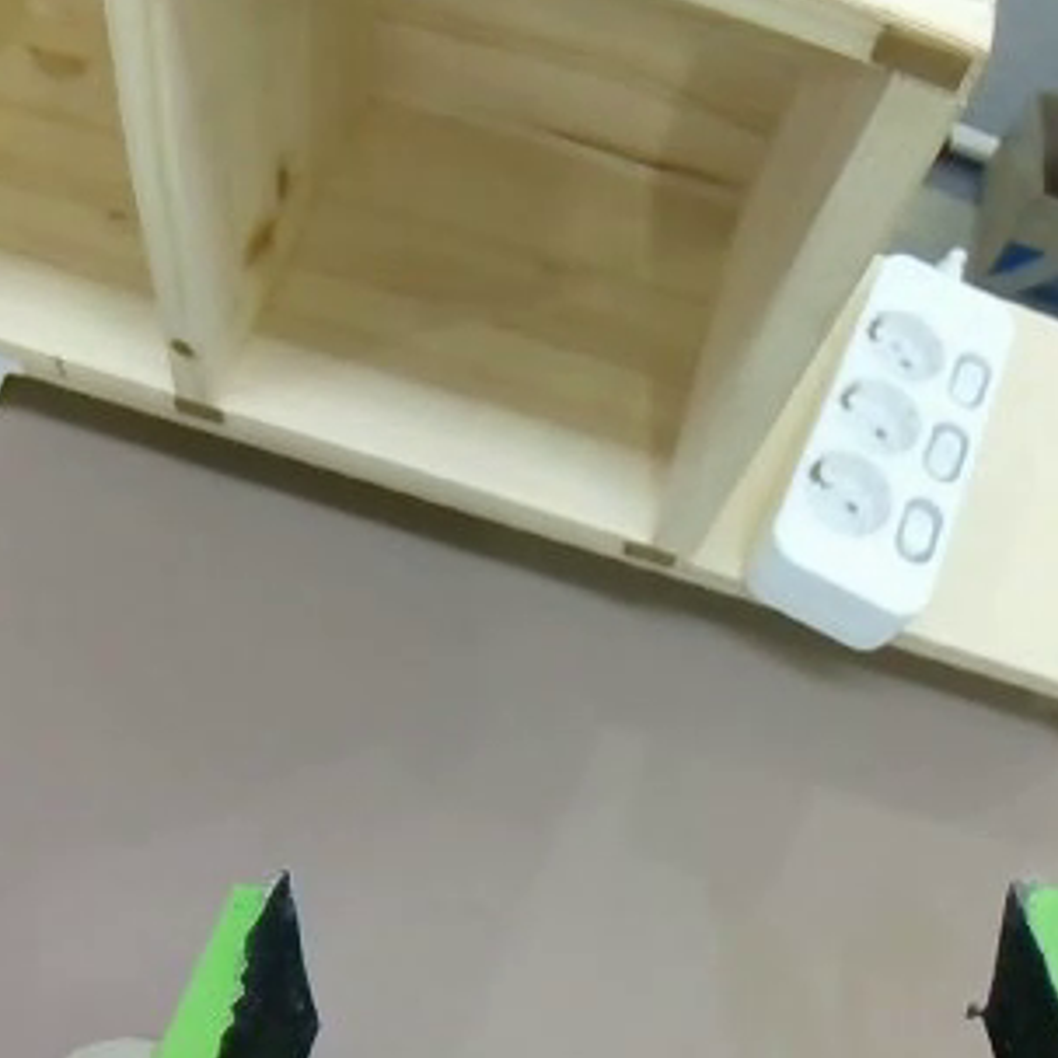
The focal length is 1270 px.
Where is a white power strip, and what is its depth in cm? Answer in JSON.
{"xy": [850, 560], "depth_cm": 48.3}
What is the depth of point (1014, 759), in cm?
56.5
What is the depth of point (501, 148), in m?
0.559
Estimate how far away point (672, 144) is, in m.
0.548
